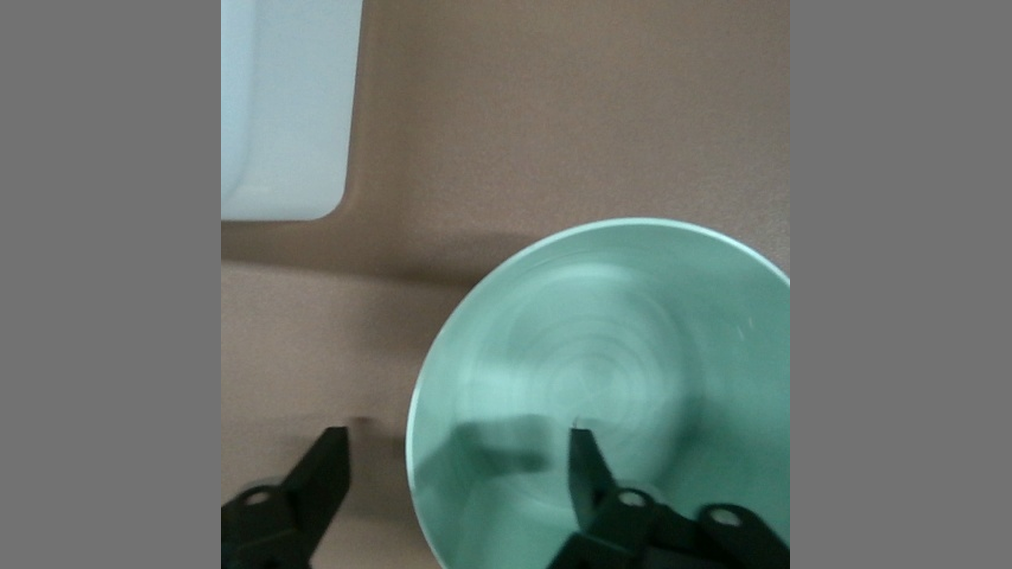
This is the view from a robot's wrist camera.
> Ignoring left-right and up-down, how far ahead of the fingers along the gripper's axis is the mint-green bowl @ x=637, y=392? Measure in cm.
about 0.5 cm
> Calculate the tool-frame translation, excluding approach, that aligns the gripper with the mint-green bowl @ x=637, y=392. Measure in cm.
right 6.5 cm and up 2.4 cm
